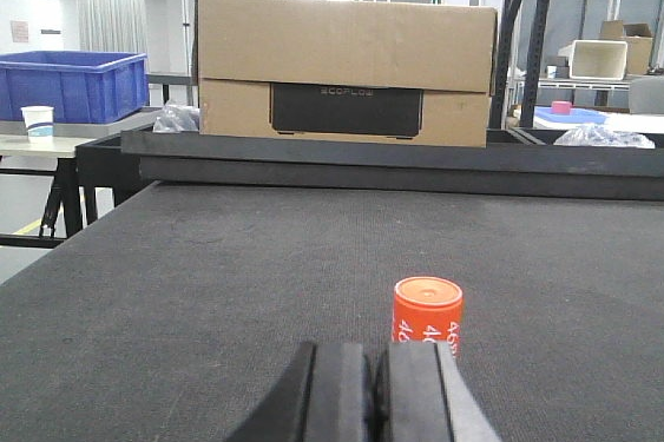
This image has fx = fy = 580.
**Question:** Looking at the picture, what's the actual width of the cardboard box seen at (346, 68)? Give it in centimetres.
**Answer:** Looks like 20.3 cm.

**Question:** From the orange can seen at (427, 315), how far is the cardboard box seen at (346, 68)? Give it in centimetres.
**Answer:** Close to 57.9 cm.

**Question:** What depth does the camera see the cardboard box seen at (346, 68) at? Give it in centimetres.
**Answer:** It's roughly 86.9 cm from the lens.

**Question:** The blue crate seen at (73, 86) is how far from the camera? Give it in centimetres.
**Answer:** 129.2 cm.

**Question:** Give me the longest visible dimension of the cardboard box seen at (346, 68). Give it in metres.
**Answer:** I'd put the cardboard box seen at (346, 68) at 0.439 m.

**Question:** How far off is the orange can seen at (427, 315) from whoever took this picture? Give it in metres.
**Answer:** The depth is 0.367 m.

